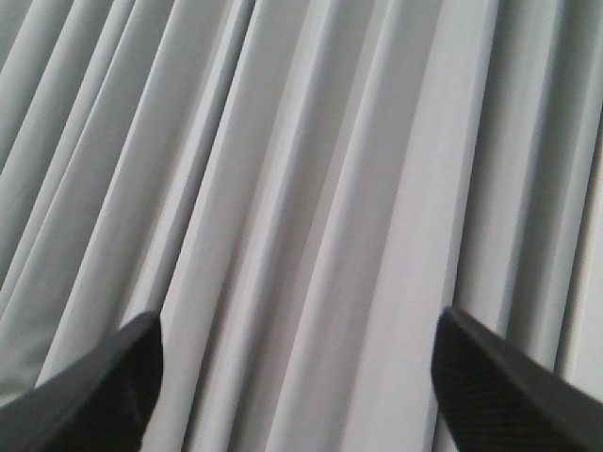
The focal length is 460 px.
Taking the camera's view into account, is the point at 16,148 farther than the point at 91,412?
Yes

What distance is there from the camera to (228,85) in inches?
33.00

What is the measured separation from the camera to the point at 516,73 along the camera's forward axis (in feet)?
2.413

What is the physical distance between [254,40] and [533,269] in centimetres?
59.5

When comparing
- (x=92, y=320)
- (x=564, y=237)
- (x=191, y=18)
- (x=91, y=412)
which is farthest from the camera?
(x=191, y=18)

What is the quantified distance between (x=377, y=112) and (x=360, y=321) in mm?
339

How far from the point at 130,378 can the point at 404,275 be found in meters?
0.667

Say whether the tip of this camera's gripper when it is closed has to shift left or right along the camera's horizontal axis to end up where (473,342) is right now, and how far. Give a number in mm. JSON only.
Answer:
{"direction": "right", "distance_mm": 34}

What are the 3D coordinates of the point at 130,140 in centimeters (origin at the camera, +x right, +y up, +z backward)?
(-31.0, 13.4, -82.3)

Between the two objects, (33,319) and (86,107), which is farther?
(86,107)

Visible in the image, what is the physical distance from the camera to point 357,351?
738 millimetres

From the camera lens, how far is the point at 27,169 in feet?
2.901

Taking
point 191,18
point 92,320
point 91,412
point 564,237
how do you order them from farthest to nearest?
point 191,18
point 92,320
point 564,237
point 91,412

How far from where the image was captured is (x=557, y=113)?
2.391 feet

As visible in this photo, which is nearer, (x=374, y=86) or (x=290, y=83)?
(x=374, y=86)

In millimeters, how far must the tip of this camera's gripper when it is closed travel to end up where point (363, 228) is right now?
643

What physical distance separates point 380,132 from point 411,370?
376mm

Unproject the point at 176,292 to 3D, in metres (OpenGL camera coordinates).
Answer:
(-0.208, -0.123, -0.748)

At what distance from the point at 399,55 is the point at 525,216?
0.326 meters

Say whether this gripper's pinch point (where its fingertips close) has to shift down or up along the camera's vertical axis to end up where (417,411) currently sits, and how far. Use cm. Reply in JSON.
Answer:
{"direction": "down", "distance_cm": 25.1}

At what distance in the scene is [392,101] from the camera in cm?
76.7

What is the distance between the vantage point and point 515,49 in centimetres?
74.4

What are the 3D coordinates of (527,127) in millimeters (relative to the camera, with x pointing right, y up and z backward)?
(339, 135, -710)

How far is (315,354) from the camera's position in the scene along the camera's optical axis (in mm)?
709

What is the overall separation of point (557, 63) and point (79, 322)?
87.1 cm

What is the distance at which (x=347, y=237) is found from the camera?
0.735 metres

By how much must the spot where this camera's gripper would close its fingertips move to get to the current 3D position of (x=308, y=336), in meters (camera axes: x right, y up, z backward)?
(0.004, -0.152, -0.588)
